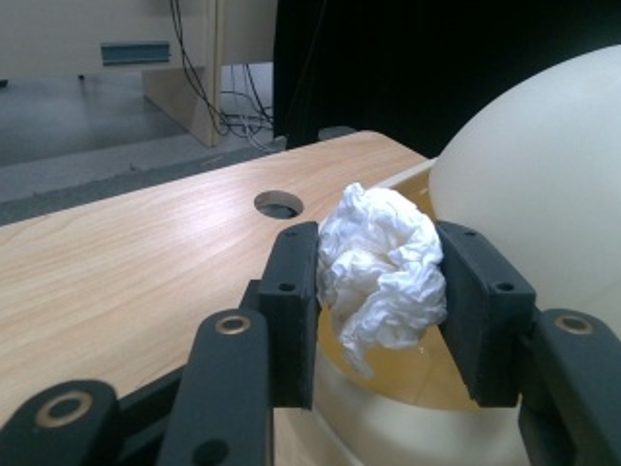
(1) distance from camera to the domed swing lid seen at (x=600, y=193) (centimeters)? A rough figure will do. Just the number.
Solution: 8
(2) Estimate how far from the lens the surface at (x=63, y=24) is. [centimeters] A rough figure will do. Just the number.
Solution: 119
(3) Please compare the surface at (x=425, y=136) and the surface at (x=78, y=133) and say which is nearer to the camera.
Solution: surface at (x=425, y=136)
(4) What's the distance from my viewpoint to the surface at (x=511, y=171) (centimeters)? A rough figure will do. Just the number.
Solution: 10
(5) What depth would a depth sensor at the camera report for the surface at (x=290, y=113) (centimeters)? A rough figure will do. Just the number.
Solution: 151
